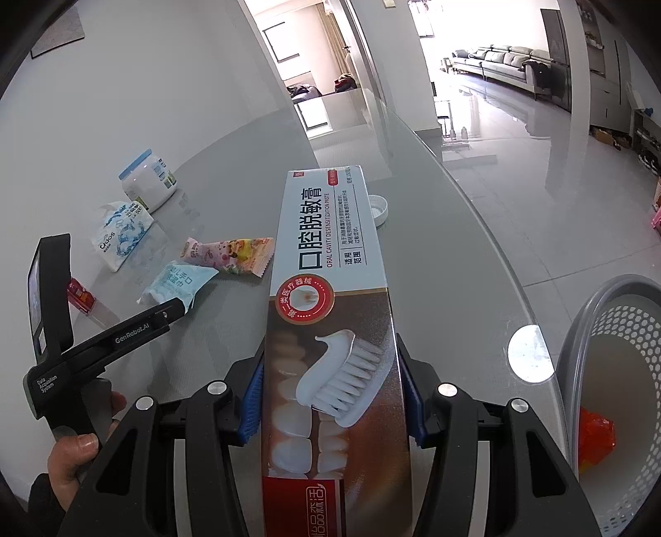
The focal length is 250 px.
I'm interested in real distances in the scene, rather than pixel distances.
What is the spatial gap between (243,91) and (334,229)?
2.172m

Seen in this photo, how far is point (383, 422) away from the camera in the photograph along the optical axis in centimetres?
7.8

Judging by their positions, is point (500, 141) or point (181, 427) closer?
point (181, 427)

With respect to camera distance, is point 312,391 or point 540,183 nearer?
point 312,391

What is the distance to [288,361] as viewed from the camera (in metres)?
0.093

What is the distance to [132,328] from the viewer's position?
0.461 ft

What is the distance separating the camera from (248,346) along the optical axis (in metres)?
0.186

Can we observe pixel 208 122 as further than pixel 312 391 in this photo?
Yes

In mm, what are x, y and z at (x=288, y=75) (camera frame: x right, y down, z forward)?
(-933, -4477, 4108)

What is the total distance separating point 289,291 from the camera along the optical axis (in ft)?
0.361

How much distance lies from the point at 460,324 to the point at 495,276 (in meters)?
0.048

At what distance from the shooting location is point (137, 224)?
450mm

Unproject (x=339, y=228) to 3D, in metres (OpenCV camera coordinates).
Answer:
(0.004, -0.028, 0.129)

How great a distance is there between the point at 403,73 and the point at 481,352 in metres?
2.227

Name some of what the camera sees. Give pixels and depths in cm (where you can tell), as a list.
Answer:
- orange wrapper [597, 438]
- toothpaste box [331, 298]: 10.7 cm
- grey mesh bin [587, 343]

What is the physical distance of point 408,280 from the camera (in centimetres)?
17.8

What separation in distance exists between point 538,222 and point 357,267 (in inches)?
57.56

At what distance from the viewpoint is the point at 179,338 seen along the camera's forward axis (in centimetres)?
21.8
